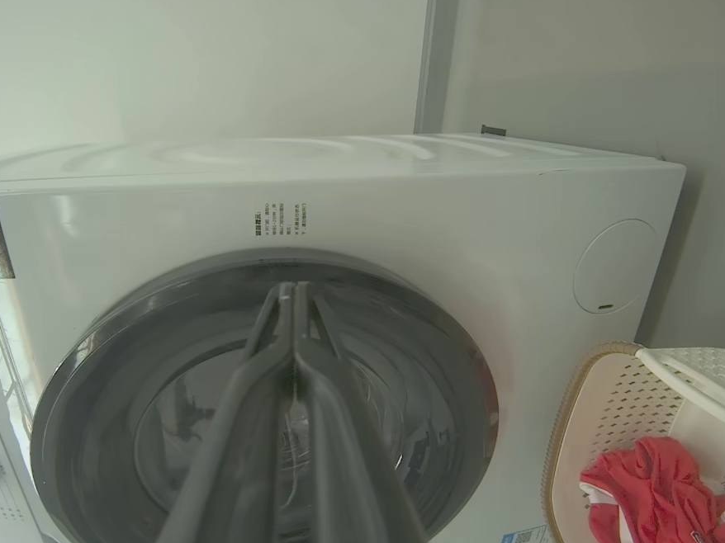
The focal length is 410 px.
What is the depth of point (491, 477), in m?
0.571
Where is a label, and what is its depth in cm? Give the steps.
Position in the image: (280, 219)
Edges: (253, 219), (306, 219)
Apparent size = 306 − 253 = 53 px
True size ≈ 4.9 cm
Distance from the camera = focal length × true size / apparent size = 410 × 4.9 / 53 = 37.9 cm
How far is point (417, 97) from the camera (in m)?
0.934
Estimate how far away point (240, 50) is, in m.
0.833
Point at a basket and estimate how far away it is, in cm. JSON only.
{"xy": [709, 396], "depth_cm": 30.0}
